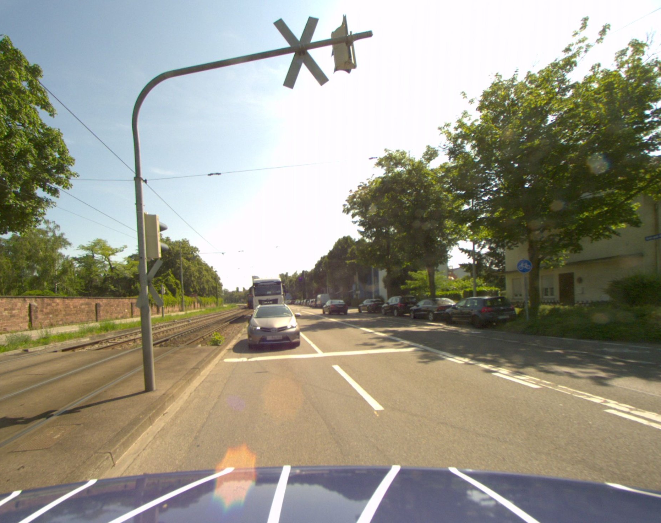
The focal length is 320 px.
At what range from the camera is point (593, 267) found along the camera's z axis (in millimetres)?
22287

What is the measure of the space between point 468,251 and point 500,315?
34332 millimetres

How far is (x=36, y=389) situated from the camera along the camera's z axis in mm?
5350

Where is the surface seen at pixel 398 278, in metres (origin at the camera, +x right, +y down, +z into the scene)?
(8.37, 2.36, 42.79)

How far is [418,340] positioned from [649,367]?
220 inches

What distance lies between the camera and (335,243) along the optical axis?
65974 millimetres

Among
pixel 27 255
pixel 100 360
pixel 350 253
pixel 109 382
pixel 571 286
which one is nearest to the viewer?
pixel 109 382

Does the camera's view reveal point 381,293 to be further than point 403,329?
Yes

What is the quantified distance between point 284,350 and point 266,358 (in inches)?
56.2

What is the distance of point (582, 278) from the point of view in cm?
2302

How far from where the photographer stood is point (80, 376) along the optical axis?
6.40 m

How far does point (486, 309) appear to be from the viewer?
52.0 ft

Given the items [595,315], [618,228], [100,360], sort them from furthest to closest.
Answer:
[618,228], [595,315], [100,360]

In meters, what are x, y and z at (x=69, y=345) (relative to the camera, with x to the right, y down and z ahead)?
(-10.70, 3.36, 11.57)

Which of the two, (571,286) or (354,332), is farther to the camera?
(571,286)

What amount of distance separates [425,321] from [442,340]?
10.8 meters

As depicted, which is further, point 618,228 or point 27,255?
point 27,255

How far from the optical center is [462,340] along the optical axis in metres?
11.6

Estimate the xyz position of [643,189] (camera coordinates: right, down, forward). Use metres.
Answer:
(11.45, -2.49, 14.22)

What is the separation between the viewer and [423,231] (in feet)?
82.0

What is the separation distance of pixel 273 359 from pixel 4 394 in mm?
5955

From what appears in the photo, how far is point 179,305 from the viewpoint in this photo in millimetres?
48837

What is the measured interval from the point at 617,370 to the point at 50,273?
172ft
